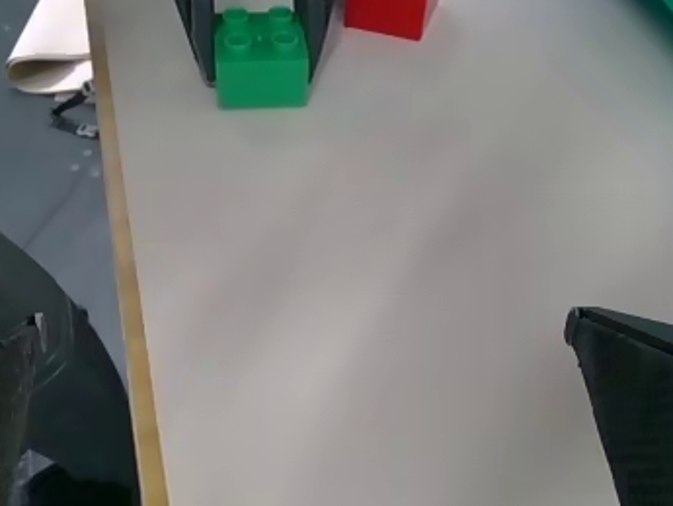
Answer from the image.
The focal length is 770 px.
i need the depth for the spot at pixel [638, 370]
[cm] Roughly 8.9 centimeters.
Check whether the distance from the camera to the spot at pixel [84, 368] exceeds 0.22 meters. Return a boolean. True
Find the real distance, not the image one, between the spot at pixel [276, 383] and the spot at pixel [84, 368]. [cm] Roughly 35.5 centimeters.
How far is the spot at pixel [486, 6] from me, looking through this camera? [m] Roughly 0.322 meters.
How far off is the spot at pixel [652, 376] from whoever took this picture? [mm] Roughly 86 millimeters.
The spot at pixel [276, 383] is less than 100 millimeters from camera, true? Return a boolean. False
